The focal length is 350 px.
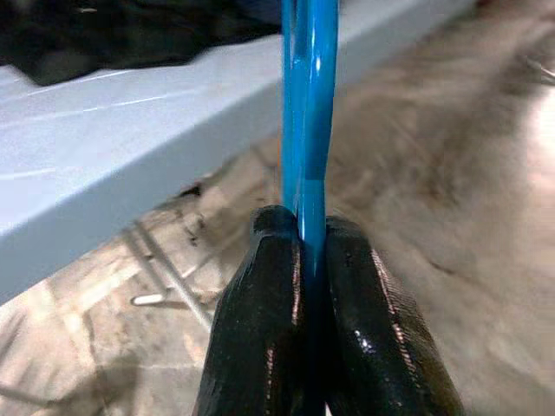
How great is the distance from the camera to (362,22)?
0.355 m

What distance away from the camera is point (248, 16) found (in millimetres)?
379

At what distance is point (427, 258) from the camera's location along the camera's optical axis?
102.0cm

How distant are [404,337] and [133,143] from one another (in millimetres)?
241

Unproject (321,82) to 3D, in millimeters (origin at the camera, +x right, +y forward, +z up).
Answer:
(8, 68, 24)

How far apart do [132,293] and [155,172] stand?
1.045 meters

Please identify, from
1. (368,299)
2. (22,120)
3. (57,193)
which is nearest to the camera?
(368,299)

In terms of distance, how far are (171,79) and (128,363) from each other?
873 mm

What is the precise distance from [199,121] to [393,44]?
0.239 metres

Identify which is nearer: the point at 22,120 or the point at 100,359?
the point at 22,120

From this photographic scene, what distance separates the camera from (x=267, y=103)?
0.925 ft

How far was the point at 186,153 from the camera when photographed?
25.2 cm

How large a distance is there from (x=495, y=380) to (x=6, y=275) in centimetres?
92.3

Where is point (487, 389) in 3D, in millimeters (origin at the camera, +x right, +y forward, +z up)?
(453, 771, -404)

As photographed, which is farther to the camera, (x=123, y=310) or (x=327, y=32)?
(x=123, y=310)

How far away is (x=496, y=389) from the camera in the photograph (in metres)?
0.769

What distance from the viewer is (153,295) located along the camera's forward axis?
1.097m

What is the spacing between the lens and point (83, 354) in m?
1.012

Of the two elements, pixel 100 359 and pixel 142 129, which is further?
pixel 100 359

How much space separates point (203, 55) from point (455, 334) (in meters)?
0.835

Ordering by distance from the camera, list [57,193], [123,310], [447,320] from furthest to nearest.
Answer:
[123,310], [447,320], [57,193]

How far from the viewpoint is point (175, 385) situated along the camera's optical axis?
2.898ft

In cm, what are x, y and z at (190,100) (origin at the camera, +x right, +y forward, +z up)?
(-7.6, 29.5, 8.8)
